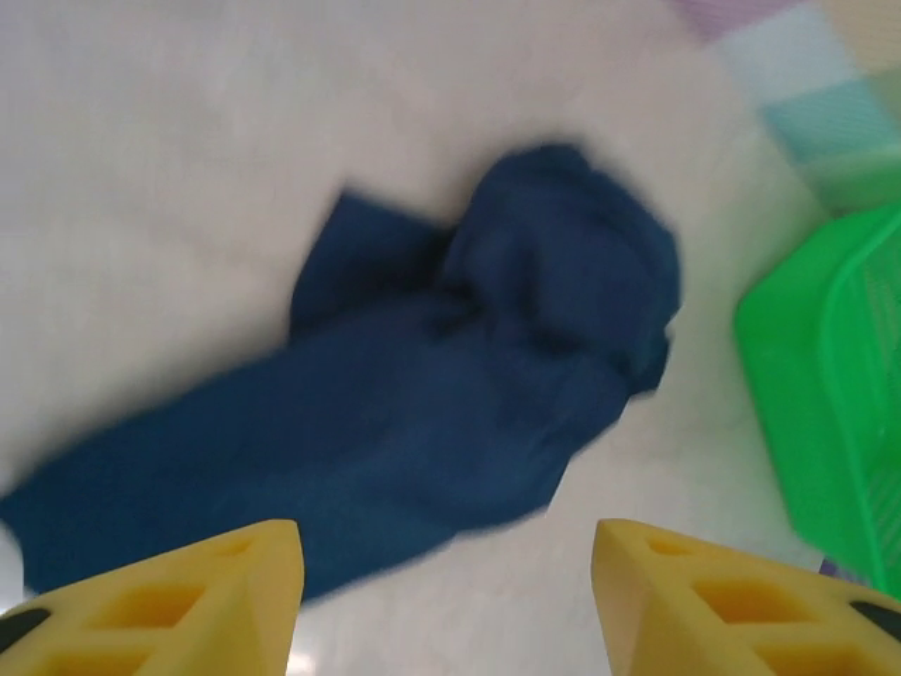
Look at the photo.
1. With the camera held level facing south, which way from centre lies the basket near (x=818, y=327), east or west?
West.
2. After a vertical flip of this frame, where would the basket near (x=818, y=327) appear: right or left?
Right.
